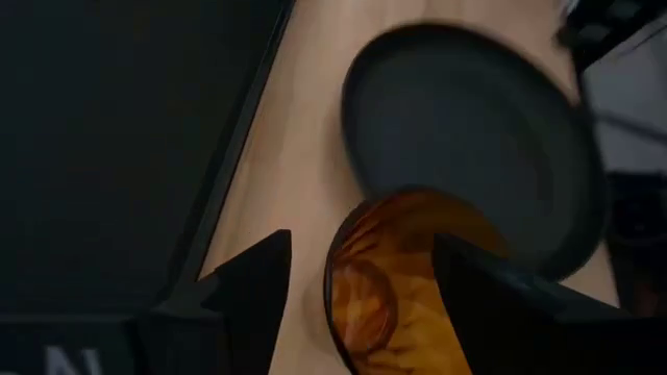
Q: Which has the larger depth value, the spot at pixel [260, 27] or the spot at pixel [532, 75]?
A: spot at pixel [532, 75]
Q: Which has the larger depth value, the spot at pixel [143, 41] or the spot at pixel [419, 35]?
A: spot at pixel [419, 35]
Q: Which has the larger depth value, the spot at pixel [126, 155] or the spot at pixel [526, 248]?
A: spot at pixel [526, 248]
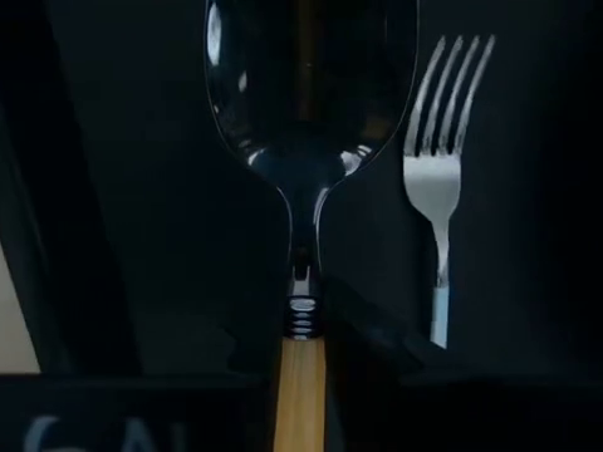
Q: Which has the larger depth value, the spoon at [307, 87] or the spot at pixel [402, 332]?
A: spoon at [307, 87]
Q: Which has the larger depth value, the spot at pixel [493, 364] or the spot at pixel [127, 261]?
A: spot at pixel [493, 364]
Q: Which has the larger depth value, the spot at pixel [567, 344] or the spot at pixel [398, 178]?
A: spot at pixel [567, 344]
